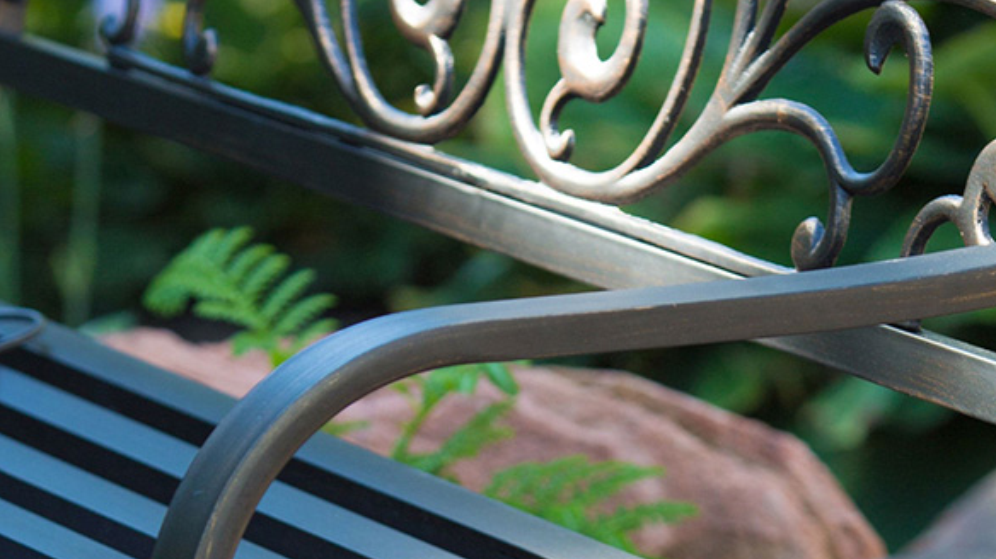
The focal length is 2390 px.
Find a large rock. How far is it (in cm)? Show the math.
Position in the image: (626, 425)
Edge pixels: (115, 336), (879, 541)
Apparent size = √((879 - 115)² + (541 - 336)²) = 791 px
Real size ≈ 69.0 cm
Distance = focal length × real size / apparent size = 2390 × 69.0 / 791 = 208.5 cm
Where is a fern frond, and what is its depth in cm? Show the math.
Position in the image: (585, 496)
Edge pixels: (492, 479), (694, 515)
Apparent size = √((694 - 492)² + (515 - 479)²) = 205 px
Real size ≈ 14.9 cm
Distance = focal length × real size / apparent size = 2390 × 14.9 / 205 = 173.7 cm
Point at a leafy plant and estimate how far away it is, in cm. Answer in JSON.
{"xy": [302, 319], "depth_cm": 177.5}
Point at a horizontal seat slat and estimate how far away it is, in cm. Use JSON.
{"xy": [515, 542], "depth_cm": 130.6}
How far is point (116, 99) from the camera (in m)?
1.61
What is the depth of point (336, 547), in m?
1.30
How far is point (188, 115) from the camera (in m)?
1.58
